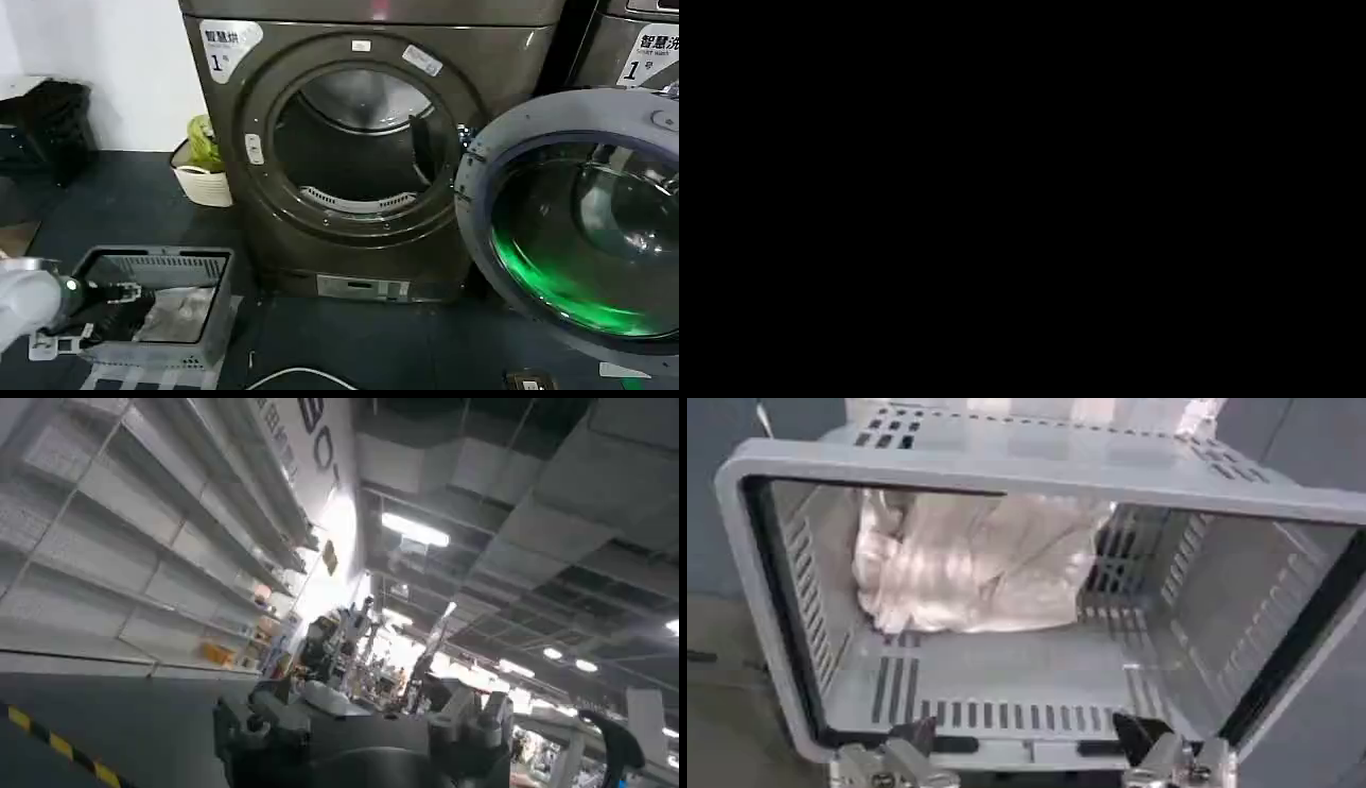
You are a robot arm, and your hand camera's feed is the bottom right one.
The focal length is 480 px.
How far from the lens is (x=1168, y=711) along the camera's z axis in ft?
1.882

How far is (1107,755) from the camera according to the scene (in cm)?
51.7

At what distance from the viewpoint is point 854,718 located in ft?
1.585

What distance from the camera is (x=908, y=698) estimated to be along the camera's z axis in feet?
1.693
